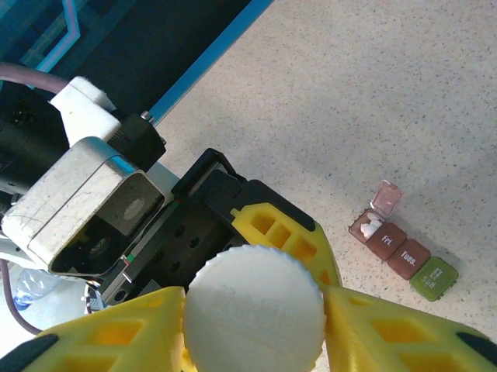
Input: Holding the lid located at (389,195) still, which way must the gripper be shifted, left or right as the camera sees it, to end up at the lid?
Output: right
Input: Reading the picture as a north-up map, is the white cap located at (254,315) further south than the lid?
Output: yes
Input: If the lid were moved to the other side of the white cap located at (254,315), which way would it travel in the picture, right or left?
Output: left
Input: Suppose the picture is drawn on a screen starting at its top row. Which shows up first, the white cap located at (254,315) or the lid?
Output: the lid
